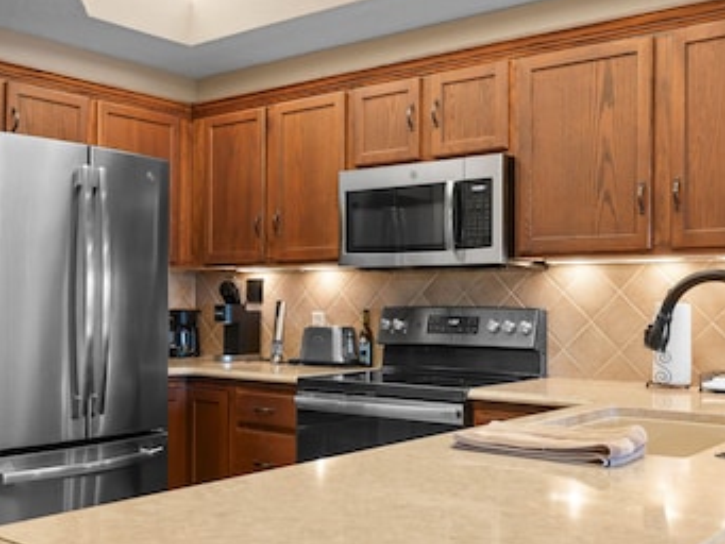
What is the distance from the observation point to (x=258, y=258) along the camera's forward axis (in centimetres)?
439

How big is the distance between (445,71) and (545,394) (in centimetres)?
151

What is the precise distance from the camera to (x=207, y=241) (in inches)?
181

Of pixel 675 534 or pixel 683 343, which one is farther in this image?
pixel 683 343

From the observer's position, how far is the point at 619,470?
1.58 meters

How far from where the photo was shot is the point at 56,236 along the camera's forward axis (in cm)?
308

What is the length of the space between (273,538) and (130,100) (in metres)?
3.65

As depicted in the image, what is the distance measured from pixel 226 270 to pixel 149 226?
1.38 metres

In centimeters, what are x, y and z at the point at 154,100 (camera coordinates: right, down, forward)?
(-107, -87, 450)

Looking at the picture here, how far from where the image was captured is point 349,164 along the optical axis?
13.4ft

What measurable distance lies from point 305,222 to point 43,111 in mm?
1296

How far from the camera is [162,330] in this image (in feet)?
11.5

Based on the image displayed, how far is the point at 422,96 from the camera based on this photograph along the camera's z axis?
153 inches

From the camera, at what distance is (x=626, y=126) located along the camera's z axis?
132 inches

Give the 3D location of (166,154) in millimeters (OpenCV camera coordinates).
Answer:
(-1016, -610, 4547)

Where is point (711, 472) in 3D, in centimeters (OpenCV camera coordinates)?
(60, 35, 156)

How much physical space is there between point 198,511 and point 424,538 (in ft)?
1.11

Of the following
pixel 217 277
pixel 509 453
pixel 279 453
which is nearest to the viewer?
pixel 509 453

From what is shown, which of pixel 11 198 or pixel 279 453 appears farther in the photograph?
pixel 279 453

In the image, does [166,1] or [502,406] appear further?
[166,1]

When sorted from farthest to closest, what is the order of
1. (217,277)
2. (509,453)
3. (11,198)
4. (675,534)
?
(217,277), (11,198), (509,453), (675,534)

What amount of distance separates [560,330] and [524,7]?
4.34ft

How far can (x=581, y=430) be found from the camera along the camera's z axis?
2.04m
